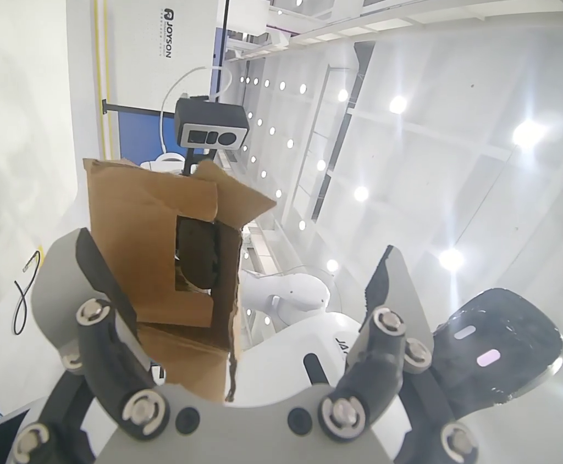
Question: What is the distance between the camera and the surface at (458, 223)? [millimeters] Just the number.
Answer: 4263

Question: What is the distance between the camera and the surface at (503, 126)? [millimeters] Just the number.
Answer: 3827

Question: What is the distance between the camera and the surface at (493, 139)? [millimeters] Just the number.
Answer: 3922

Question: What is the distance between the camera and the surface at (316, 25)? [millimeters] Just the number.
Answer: 6222

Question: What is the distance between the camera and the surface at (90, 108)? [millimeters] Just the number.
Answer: 2251

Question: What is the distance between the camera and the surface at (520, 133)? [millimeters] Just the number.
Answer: 3686

